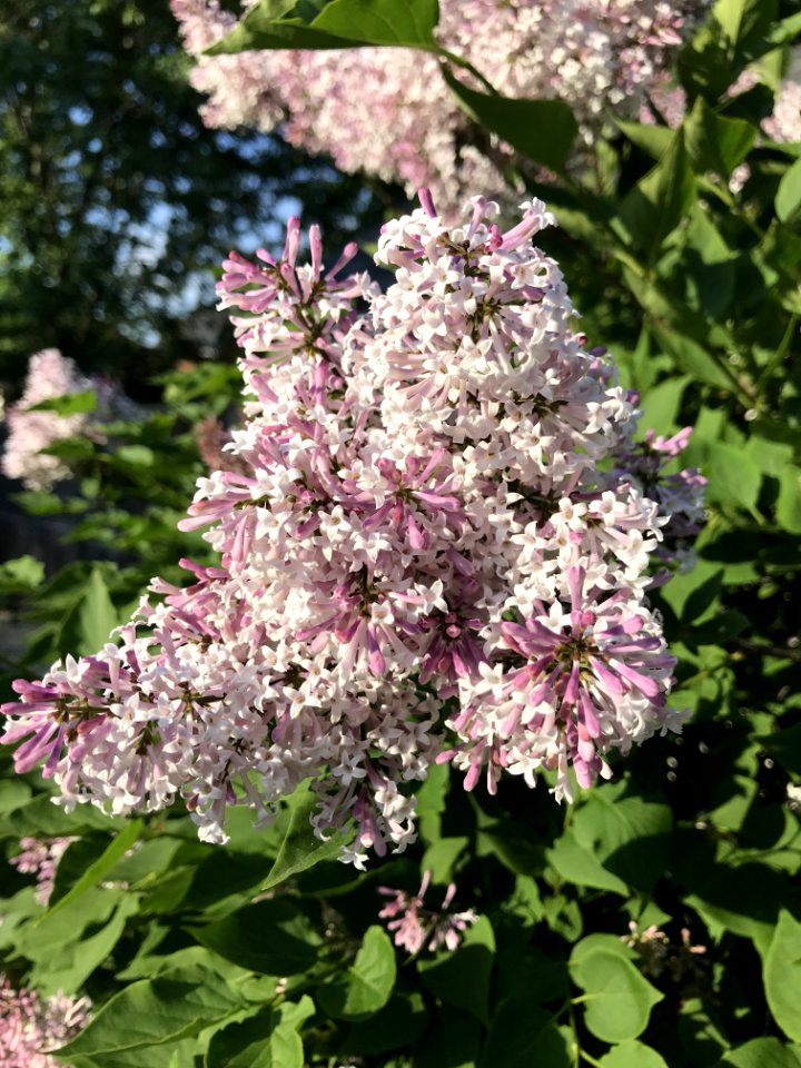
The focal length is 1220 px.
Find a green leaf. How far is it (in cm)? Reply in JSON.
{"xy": [154, 1016], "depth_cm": 32.2}
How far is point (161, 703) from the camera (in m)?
0.28
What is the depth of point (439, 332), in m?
0.27
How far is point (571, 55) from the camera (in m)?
0.43
